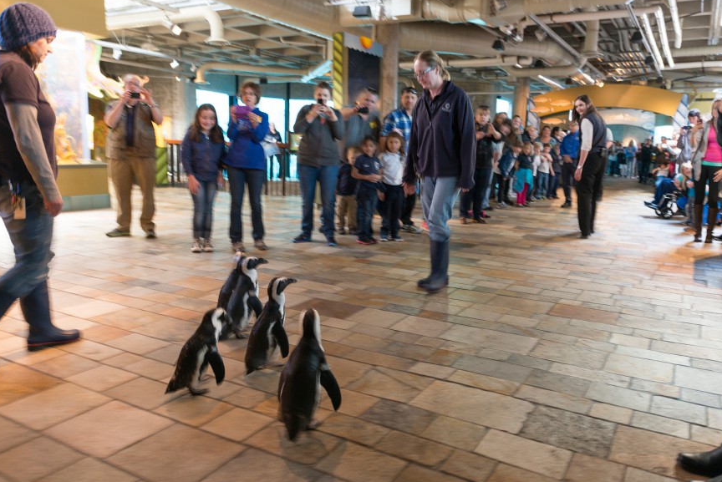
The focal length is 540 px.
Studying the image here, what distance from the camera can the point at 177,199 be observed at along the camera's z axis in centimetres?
1230

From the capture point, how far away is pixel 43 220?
2999 millimetres

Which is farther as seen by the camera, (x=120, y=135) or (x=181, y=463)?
(x=120, y=135)

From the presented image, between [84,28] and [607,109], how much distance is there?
24.4m

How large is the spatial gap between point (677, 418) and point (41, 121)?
3.51m

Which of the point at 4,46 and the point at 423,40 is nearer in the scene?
the point at 4,46

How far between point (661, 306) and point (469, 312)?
1620 millimetres

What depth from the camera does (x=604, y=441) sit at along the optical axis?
225 centimetres

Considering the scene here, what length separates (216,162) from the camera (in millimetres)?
6076

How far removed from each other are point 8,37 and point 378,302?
287 cm

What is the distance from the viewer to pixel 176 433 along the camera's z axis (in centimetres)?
232

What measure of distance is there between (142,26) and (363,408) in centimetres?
1638

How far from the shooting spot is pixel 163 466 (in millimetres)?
2085

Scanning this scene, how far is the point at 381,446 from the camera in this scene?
2221 millimetres

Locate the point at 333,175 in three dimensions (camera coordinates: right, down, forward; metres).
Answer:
(-0.34, -0.82, 6.87)

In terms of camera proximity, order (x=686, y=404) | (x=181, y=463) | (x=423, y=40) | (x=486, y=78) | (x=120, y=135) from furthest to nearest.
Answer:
1. (x=486, y=78)
2. (x=423, y=40)
3. (x=120, y=135)
4. (x=686, y=404)
5. (x=181, y=463)

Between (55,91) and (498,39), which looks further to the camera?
(498,39)

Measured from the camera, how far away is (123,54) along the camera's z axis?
21149mm

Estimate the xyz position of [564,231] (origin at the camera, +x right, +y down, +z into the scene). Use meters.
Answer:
(3.15, -0.14, 8.29)

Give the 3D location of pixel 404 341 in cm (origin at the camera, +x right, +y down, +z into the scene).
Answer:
(28, 64, 344)

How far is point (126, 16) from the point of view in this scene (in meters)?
14.2

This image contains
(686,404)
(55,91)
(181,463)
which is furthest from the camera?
(55,91)

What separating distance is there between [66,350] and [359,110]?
16.7 ft
